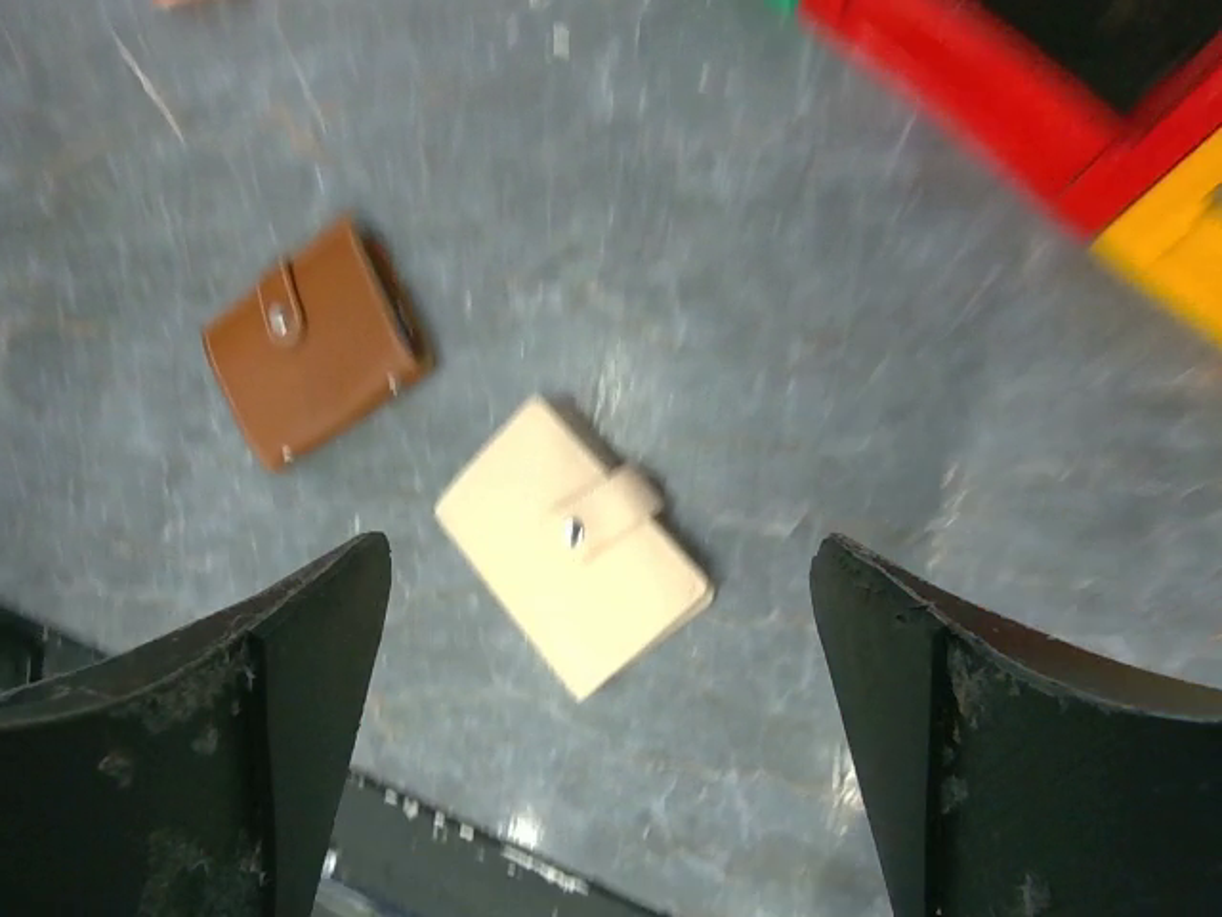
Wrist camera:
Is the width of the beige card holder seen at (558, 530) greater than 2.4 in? yes
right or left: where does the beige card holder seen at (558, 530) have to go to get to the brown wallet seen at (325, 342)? left
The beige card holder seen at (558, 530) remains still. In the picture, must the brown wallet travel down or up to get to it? down
